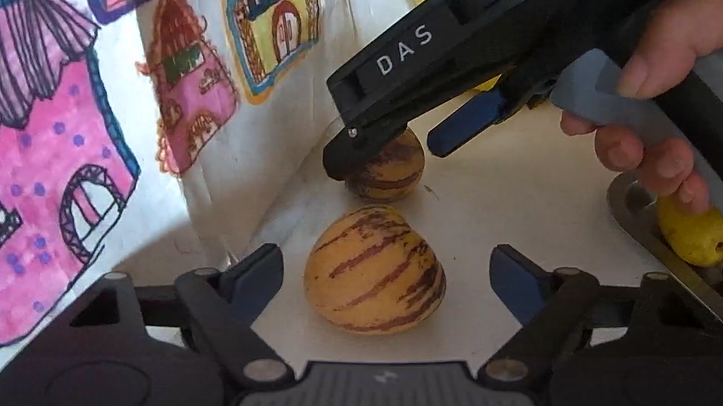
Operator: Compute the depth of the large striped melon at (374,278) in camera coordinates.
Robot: approximately 13.9 cm
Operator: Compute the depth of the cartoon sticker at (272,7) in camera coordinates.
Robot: approximately 17.3 cm
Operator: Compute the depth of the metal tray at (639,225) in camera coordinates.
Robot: approximately 18.6 cm
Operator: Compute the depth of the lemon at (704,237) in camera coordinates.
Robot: approximately 14.4 cm
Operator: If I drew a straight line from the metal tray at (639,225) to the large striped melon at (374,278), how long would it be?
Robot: approximately 14.6 cm
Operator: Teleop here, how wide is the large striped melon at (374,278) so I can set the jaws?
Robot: approximately 4.6 cm
